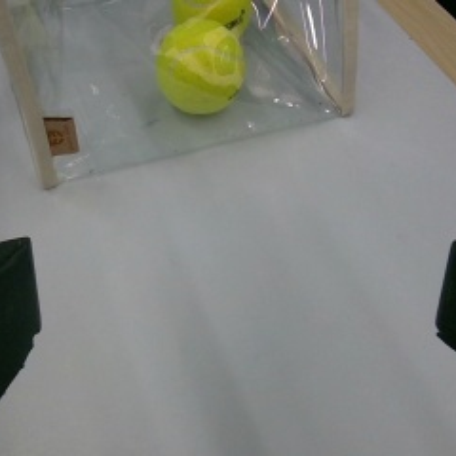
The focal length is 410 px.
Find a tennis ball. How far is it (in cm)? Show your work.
Location: (198, 59)
Opposite edges: (156, 66), (244, 66)
Size in the image = 244 − 156 = 88 px
Physical size ≈ 6.3 cm
Depth = focal length × physical size ÷ size in the image = 410 × 6.3 ÷ 88 = 29.4 cm
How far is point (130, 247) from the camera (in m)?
0.270
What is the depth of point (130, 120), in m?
0.322
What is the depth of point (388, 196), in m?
0.304
